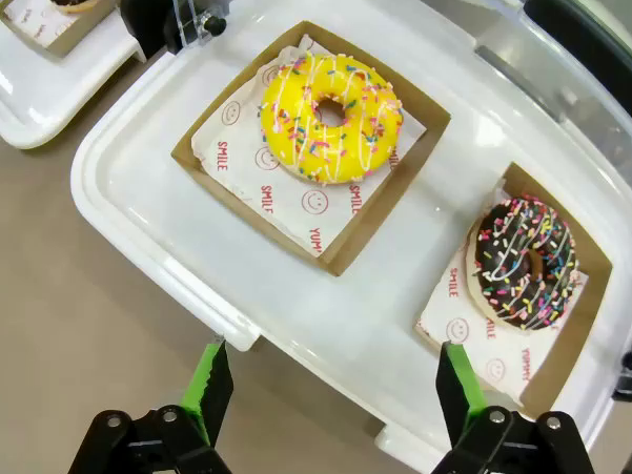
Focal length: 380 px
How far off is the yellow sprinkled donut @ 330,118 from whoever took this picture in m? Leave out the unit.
0.257

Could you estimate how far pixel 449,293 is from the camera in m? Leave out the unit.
0.251

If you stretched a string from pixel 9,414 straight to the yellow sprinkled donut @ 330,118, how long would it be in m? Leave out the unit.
0.341

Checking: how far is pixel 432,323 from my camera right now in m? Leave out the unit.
0.246

